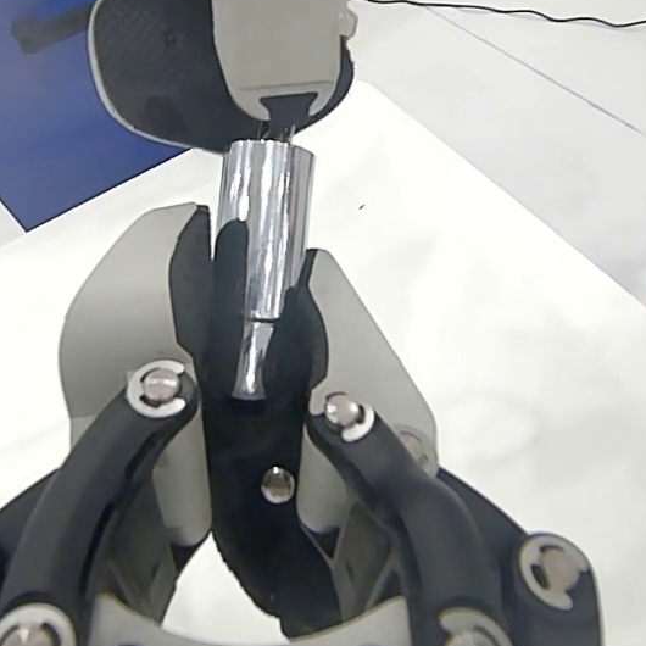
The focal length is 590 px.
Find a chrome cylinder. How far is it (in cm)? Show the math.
Pixel: (266, 181)
Edges: (246, 397), (269, 141)
Apparent size = √((269 - 246)² + (397 - 141)²) = 257 px
Real size ≈ 5.0 cm
Depth = focal length × real size / apparent size = 590 × 5.0 / 257 = 11.5 cm
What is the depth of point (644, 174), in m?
1.223
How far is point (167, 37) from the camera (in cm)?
11.9
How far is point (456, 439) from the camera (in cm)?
36.0
